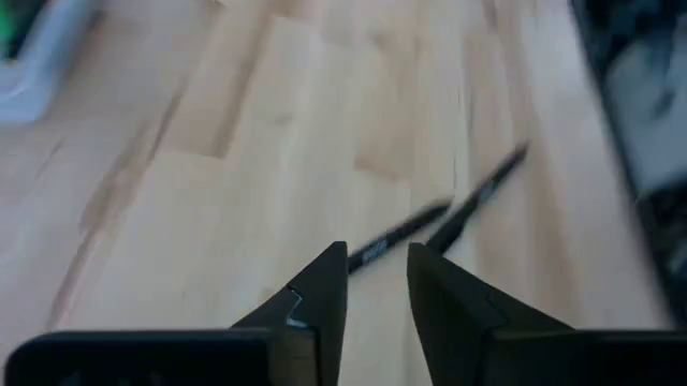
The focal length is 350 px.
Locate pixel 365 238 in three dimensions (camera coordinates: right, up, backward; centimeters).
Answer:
(1.3, -2.8, -23.2)

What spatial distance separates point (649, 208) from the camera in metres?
0.29

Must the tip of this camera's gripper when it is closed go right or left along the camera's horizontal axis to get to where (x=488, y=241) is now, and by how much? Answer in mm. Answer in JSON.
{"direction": "right", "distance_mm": 93}

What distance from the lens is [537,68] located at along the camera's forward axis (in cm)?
36.4

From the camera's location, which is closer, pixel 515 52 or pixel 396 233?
pixel 396 233

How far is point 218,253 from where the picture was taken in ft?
0.68

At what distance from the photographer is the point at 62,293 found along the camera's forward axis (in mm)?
182

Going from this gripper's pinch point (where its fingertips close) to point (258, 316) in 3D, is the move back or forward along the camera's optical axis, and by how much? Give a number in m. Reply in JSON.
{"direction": "back", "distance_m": 0.047}

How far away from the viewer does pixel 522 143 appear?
1.004 ft

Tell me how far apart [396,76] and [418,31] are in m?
0.07

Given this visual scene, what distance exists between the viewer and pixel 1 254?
7.24 inches

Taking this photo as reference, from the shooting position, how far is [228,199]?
0.22 m

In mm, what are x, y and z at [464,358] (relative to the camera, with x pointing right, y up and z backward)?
(23, -31, -66)

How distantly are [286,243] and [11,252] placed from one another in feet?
0.48

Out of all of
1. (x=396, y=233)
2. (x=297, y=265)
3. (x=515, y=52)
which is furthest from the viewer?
(x=515, y=52)

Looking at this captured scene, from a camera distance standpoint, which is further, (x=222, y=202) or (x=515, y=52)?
(x=515, y=52)

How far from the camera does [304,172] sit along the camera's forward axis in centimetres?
24.5

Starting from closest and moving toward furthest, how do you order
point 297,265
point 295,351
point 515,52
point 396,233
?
1. point 295,351
2. point 297,265
3. point 396,233
4. point 515,52

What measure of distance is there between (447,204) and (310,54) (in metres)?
0.17

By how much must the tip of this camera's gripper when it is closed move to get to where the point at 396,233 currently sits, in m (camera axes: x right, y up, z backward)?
(0.024, -0.006, -0.129)

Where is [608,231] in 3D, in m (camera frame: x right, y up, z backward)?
(0.215, -0.028, -0.282)

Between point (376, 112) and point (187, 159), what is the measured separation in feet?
0.49

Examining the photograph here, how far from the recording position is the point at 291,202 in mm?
233

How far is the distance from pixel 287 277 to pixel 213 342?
18.0 cm

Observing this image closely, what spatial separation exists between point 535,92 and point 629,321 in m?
0.22

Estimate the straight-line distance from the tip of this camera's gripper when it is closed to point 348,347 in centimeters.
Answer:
11.3

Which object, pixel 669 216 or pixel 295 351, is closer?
pixel 295 351
